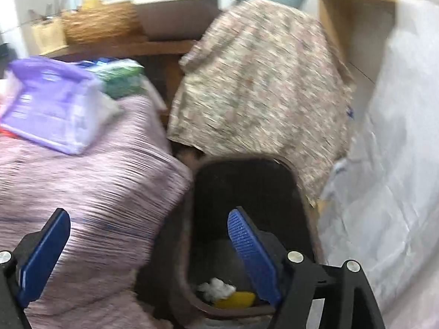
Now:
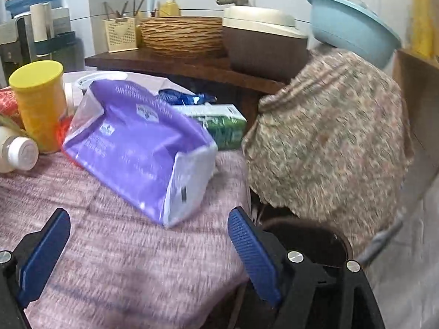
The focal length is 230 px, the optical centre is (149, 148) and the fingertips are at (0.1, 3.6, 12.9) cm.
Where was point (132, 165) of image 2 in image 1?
[46, 117]
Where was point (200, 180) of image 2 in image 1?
[93, 109]
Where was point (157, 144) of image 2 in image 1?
[61, 95]
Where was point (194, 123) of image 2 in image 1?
[80, 68]
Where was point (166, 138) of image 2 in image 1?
[66, 88]
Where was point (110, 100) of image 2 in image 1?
[25, 75]
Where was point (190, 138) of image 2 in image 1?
[81, 81]
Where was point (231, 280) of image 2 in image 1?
[134, 182]
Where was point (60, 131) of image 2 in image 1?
out of view
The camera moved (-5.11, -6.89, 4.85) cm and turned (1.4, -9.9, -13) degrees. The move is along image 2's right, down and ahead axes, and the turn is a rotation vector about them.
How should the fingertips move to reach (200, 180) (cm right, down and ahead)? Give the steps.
Same point in image 1: (93, 109)
Lens distortion: small
Corrected for the turn = (93, 109) rotated by (-1.4, 9.9, 13) degrees = (143, 109)
Shift in y = 109 - 180 = -71 px
Pixels from centre = 109 - 148 = -39 px
Depth = (focal length * move down - pixels from centre * move ahead) / shift = (230 * (-6.89) - (-39) * 4.85) / (-71) = (-1584.7 - (-189.15)) / (-71) = -1395.55 / (-71) = 19.7 cm
Right of the camera = (x - centre x) * depth / focal length = (200 - 149) * 19.7 / 230 = 4.4 cm
Down from the camera = (y - centre y) * depth / focal length = (180 - 148) * 19.7 / 230 = 2.7 cm
From the fingertips = (right, down, depth) - fingertips = (4.4, 2.7, 19.7) - (0.1, 3.6, 12.9) = (4.3, -0.9, 6.8) cm
If I closed now, would that point be between the fingertips? no
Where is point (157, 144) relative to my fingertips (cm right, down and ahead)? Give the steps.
Same point in image 1: (61, 95)
Lens distortion: too large to triangulate
Depth ~ 21.5 cm
Right of the camera = (x - centre x) * depth / focal length = (157 - 149) * 21.5 / 230 = 0.7 cm
Down from the camera = (y - centre y) * depth / focal length = (144 - 148) * 21.5 / 230 = -0.4 cm
From the fingertips = (right, down, depth) - fingertips = (0.7, -0.4, 21.5) - (0.1, 3.6, 12.9) = (0.6, -4.0, 8.6) cm
If I closed now, would that point be between the fingertips? no
